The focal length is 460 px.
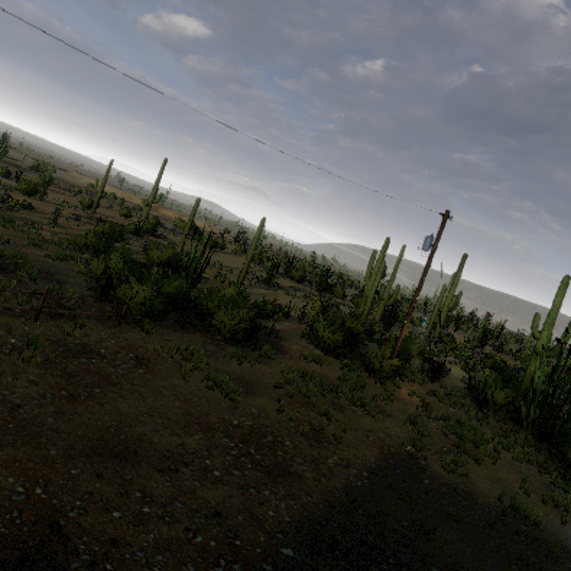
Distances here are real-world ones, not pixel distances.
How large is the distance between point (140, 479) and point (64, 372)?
383 cm

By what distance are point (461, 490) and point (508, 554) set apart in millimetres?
2458

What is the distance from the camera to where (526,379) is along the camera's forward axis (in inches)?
911

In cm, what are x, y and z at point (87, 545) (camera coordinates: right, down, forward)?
(-236, 310, 608)

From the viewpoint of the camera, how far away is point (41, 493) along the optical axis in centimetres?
661

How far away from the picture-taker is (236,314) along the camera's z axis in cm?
1697

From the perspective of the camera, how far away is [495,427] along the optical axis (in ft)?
67.8

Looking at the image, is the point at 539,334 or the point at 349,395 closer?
the point at 349,395

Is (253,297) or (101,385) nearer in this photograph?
(101,385)

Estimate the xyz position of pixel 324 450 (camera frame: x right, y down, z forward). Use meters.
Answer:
(1.00, 3.97, 11.78)

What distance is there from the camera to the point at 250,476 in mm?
9212

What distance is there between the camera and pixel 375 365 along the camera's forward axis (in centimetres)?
1973

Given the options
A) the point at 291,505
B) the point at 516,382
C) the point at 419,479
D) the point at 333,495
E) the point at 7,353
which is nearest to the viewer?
the point at 291,505

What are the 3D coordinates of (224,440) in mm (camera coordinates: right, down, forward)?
(-1255, 3235, 10328)

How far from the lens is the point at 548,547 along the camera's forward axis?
1107 cm

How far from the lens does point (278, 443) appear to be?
11174 millimetres

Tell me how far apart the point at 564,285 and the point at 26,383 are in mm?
23115

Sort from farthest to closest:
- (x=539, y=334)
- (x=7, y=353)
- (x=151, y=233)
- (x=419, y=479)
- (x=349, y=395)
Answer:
(x=151, y=233) → (x=539, y=334) → (x=349, y=395) → (x=419, y=479) → (x=7, y=353)

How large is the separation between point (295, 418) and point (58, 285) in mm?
9613

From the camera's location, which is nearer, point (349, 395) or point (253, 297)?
point (349, 395)

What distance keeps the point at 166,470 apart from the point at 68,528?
7.24ft

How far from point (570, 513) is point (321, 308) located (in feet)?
77.5

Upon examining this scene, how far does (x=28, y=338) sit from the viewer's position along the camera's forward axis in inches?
426
